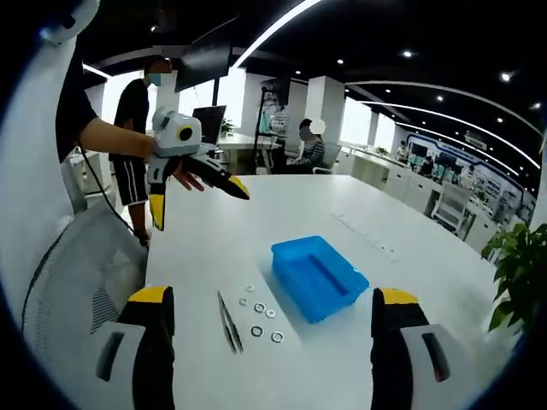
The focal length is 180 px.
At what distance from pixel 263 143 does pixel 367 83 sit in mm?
3261

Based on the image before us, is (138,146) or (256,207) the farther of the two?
(256,207)

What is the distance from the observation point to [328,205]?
27.21 inches

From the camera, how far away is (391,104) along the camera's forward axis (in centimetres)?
385.5

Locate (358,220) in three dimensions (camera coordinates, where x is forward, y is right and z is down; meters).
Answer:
(0.602, 0.303, 0.043)

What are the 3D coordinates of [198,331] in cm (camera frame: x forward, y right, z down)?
(20.7, -11.4, 18.5)

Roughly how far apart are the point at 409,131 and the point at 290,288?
783.7cm

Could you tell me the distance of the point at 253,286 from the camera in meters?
0.310

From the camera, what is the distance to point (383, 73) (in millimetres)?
2409

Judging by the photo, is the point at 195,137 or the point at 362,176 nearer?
the point at 195,137

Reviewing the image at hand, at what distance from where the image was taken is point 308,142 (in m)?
2.213

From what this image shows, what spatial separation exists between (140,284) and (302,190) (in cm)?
71.9

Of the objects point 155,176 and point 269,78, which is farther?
point 269,78

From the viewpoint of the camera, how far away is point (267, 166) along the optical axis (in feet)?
8.419

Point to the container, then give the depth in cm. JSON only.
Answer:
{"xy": [342, 301], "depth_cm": 23.7}

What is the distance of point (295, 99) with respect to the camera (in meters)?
4.153

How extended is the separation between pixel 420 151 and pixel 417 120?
1.836 meters

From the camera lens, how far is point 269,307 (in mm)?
271
